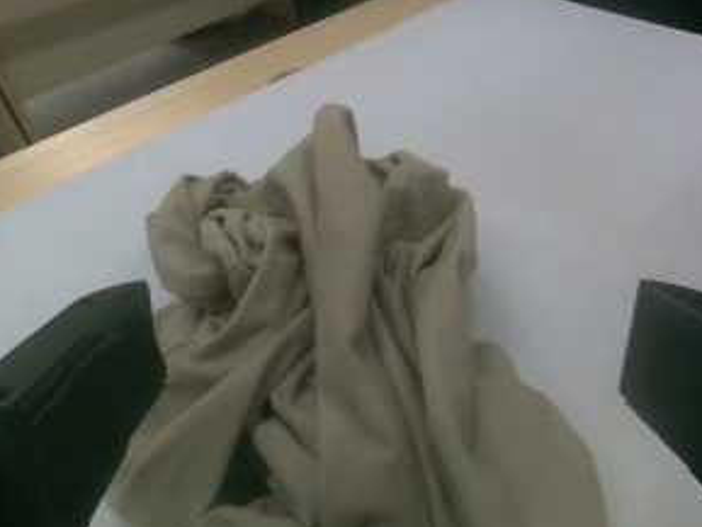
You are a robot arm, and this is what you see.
How far is pixel x=506, y=197 from where the picture was taken? A rough figure will do. Answer in a sentence.
It's 12 inches away.
Work out how far the raised ridge at pixel x=336, y=222 is from the camera's viewpoint. A rough figure will do. Tell me briefly.
Looks like 7 inches.
What is the depth value of pixel x=81, y=71? A rough figure will do. Tell me briefly.
Maybe 54 inches.
Can you measure pixel x=81, y=71 to the raised ridge at pixel x=336, y=222? A rough figure will do. Tell me briefly.
Just about 58 inches.
How far does the camera sit from pixel x=312, y=438? A rough figure will do. Tell me briefly.
Looks like 6 inches.
How far is pixel x=394, y=489 away from pixel x=506, y=197? A rough figure will do. Tell me briefly.
Somewhere around 9 inches.
If I'm looking through this camera, how far away is pixel x=394, y=489? A rough figure will do. Tell me briefly.
Depth: 5 inches.
In this picture, how far from the camera is pixel x=368, y=479? A rough figure will do. Tell me briefly.
About 5 inches.
